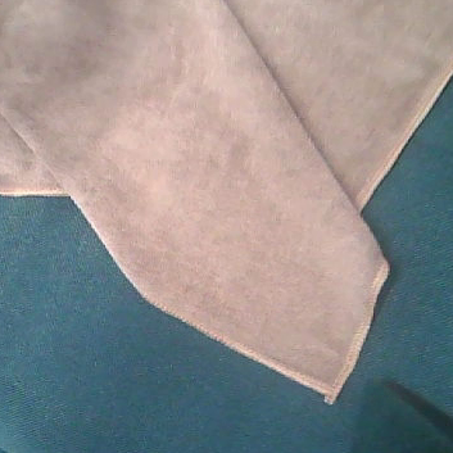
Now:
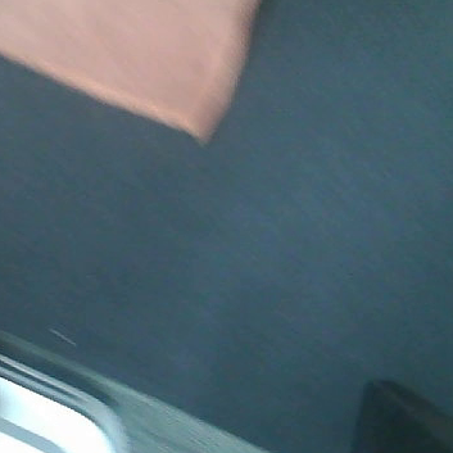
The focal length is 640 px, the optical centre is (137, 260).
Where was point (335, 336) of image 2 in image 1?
out of view
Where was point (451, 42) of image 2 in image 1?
out of view
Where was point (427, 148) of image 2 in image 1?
out of view
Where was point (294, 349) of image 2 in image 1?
out of view
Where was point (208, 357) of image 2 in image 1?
out of view
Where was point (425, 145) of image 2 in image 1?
out of view
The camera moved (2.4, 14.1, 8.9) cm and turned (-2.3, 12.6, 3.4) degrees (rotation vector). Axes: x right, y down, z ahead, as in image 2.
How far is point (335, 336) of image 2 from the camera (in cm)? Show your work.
Same point in image 1: out of view, so can't triangulate
Estimated depth ≈ 26.7 cm
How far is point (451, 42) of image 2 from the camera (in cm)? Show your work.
Same point in image 1: out of view, so can't triangulate
Estimated depth ≈ 26.8 cm
